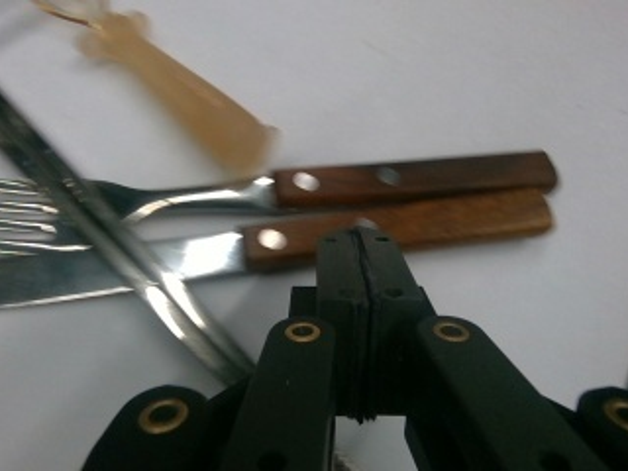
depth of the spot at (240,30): 17 centimeters
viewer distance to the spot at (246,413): 5 centimeters
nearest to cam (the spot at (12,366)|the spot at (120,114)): The spot at (12,366)
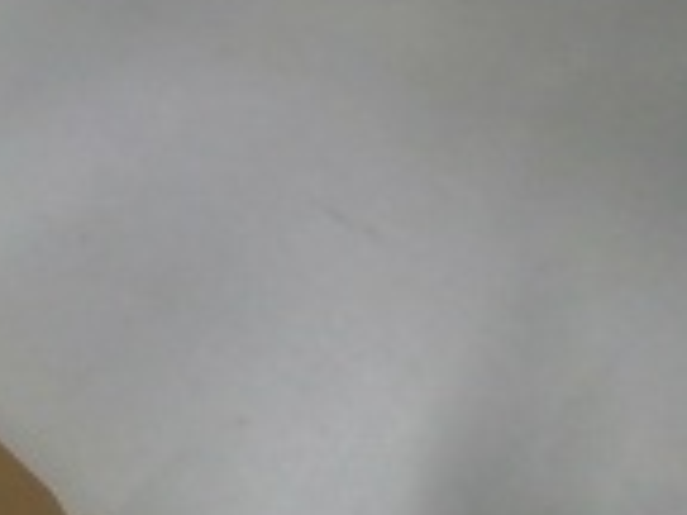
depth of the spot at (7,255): 16 centimeters
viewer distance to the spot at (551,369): 17 centimeters
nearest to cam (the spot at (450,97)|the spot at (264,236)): The spot at (264,236)
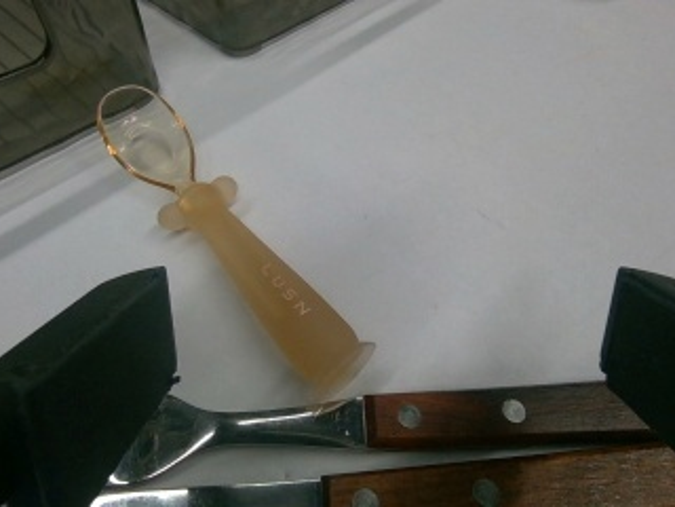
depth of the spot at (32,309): 13 centimeters
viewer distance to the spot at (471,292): 15 centimeters
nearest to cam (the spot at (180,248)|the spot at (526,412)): The spot at (526,412)
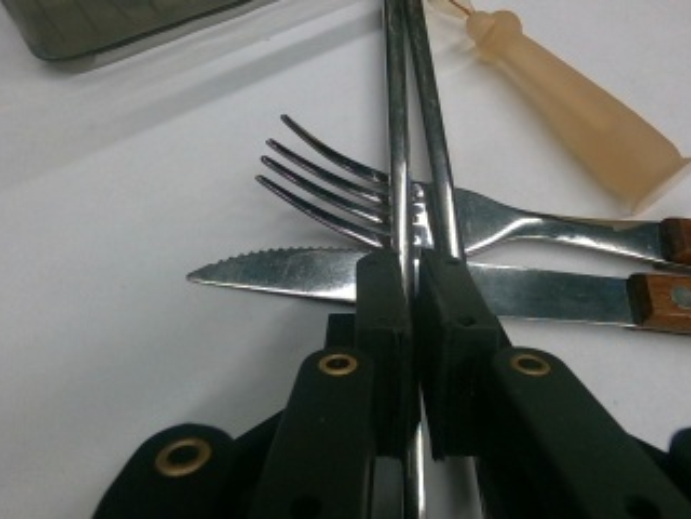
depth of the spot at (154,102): 14 centimeters
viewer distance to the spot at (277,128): 14 centimeters
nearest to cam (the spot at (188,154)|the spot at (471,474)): The spot at (471,474)
